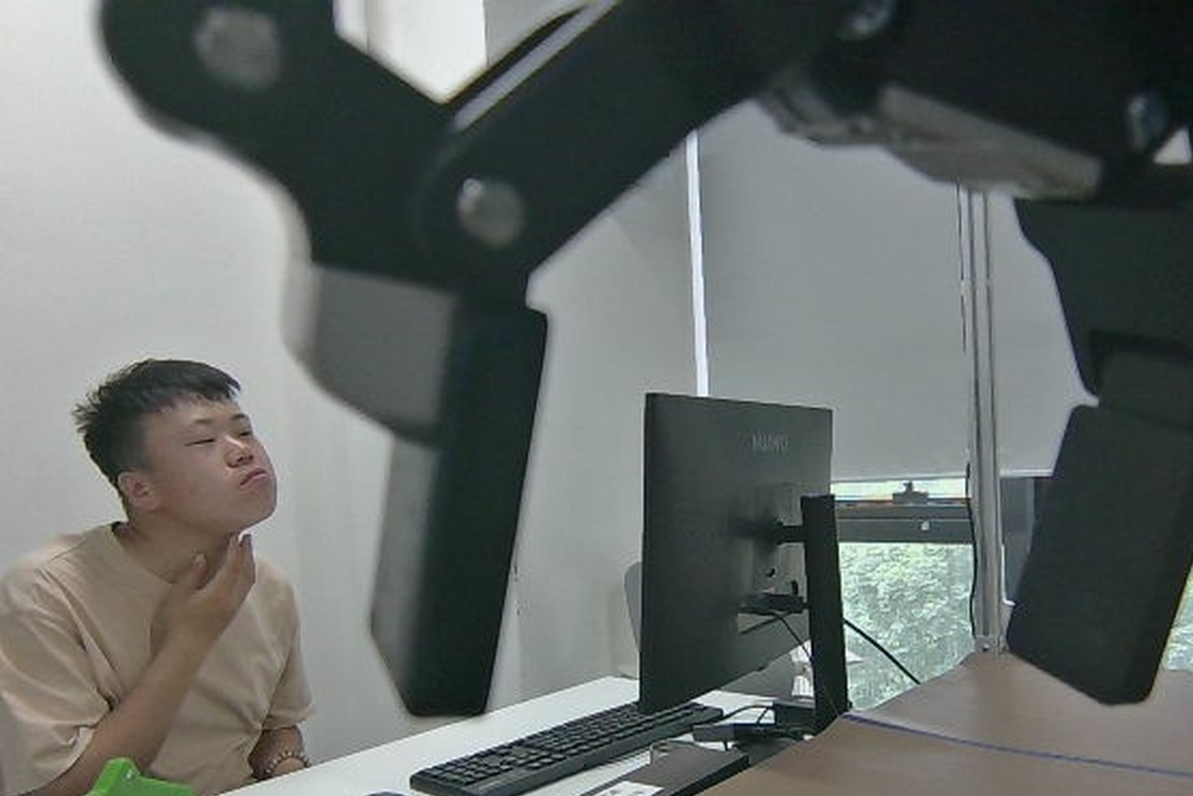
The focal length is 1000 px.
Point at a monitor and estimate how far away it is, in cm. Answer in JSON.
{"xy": [741, 546], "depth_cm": 112.5}
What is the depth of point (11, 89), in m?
2.084
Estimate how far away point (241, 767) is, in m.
1.487
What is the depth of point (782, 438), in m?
1.226
